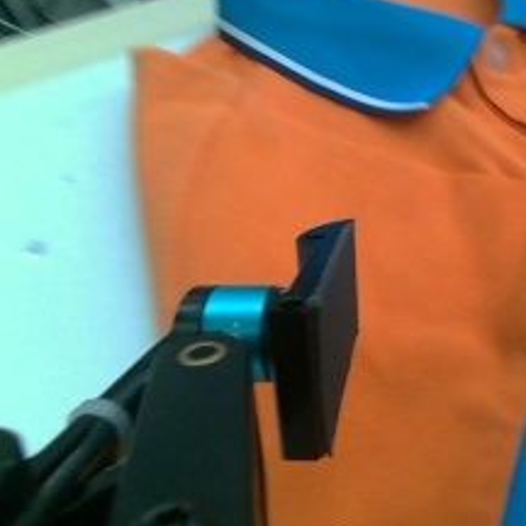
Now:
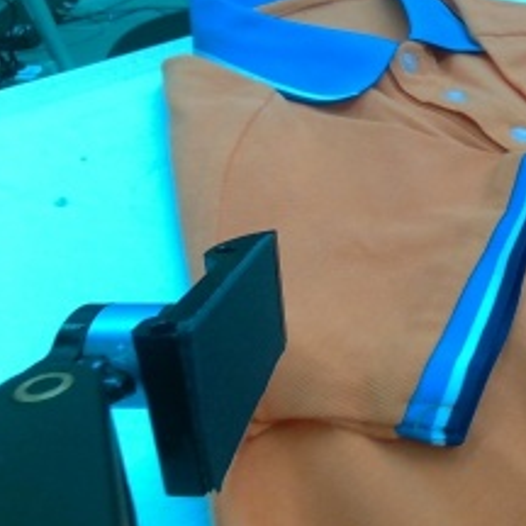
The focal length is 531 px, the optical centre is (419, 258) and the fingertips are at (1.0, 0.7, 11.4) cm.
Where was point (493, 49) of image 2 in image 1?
out of view
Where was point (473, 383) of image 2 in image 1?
out of view
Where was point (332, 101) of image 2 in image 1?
[396, 111]
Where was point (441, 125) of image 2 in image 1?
out of view
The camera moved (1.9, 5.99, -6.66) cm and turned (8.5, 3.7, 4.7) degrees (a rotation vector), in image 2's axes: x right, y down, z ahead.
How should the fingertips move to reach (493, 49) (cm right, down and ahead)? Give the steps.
In image 1: out of view, so can't triangulate
Estimated depth ≈ 33.3 cm
Right of the camera = (x − centre x) × depth ÷ focal length = (493 − 419) × 33.3 ÷ 531 = 4.6 cm
Down from the camera = (y − centre y) × depth ÷ focal length = (49 − 258) × 33.3 ÷ 531 = -13.1 cm
From the fingertips = (right, down, depth) − fingertips = (4.6, -13.1, 33.3) − (1.0, 0.7, 11.4) = (3.6, -13.8, 21.9) cm
If I closed now, would that point be between the fingertips? no
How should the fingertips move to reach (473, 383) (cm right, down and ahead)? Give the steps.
In image 1: out of view, so can't triangulate
Estimated depth ≈ 16.8 cm
Right of the camera = (x − centre x) × depth ÷ focal length = (473 − 419) × 16.8 ÷ 531 = 1.7 cm
Down from the camera = (y − centre y) × depth ÷ focal length = (383 − 258) × 16.8 ÷ 531 = 4.0 cm
From the fingertips = (right, down, depth) − fingertips = (1.7, 4.0, 16.8) − (1.0, 0.7, 11.4) = (0.7, 3.3, 5.4) cm
If I closed now, would that point be between the fingertips? no
